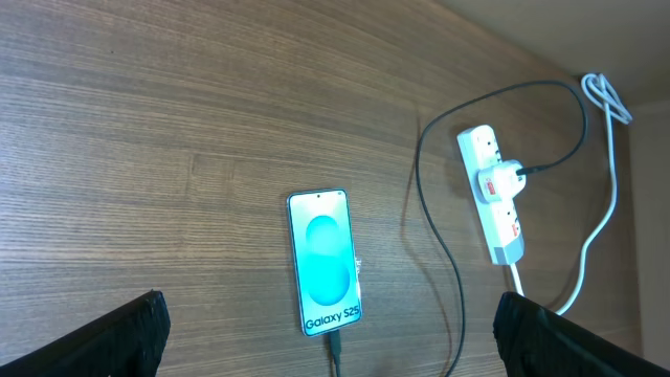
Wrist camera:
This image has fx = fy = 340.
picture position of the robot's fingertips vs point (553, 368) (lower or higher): higher
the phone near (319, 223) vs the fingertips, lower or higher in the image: higher
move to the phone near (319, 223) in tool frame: left 1.7 cm / down 11.9 cm / forward 23.8 cm
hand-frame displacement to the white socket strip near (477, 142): right 20.2 cm / down 8.0 cm / forward 39.2 cm
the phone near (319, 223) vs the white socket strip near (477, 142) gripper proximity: phone
